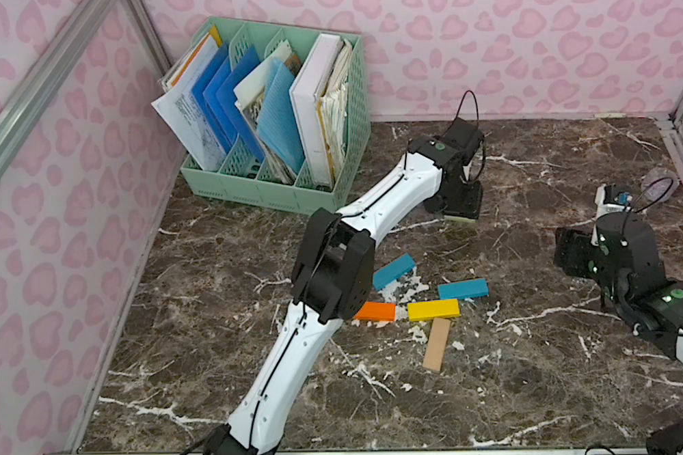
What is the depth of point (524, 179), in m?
1.121
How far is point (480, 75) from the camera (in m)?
1.180
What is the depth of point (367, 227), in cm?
65.2
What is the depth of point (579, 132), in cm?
120.8
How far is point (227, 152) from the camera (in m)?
1.078
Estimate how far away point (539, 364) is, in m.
0.864
